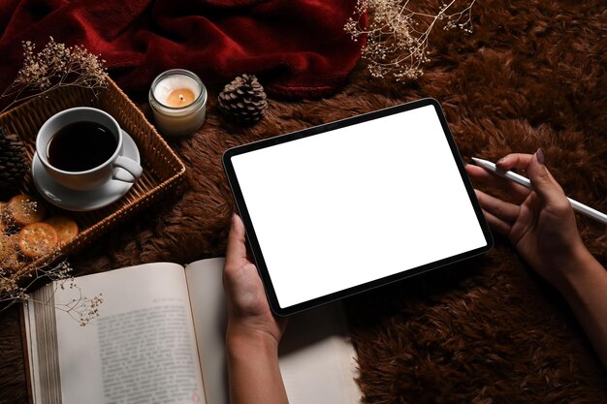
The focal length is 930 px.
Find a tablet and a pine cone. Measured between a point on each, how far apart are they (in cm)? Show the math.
Tablet: at (355, 203), depth ≈ 102.7 cm
Pine cone: at (243, 99), depth ≈ 109.1 cm
Difference in the image plane ≈ 17.8 cm
Depth difference = 109.1 − 102.7 = 6.4 cm
Total distance = √(difference in the image plane² + depth difference²) = √(17.8² + 6.4²) = 18.9 cm
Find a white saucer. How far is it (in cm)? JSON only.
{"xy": [83, 196], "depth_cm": 103.3}
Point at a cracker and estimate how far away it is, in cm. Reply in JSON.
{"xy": [38, 239], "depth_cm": 101.0}
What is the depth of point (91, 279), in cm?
101.4
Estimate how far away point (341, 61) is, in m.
1.136
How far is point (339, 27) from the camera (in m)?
1.146
